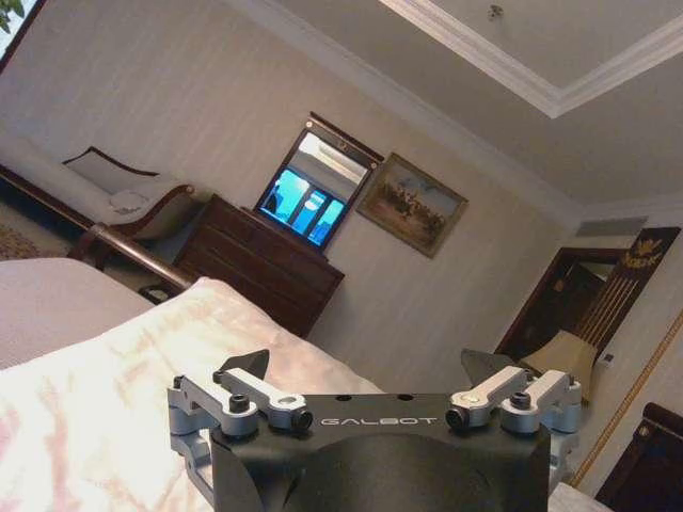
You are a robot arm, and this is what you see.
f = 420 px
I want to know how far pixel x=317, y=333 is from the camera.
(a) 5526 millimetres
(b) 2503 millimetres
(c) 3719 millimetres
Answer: c
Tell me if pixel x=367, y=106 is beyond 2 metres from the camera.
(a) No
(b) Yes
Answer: b
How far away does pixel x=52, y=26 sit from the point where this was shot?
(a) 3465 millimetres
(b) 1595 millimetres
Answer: a
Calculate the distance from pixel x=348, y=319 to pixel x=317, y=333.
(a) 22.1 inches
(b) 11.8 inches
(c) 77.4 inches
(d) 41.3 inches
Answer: b
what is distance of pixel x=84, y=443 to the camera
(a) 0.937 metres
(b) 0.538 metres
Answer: b
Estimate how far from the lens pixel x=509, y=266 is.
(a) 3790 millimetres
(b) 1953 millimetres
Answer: a
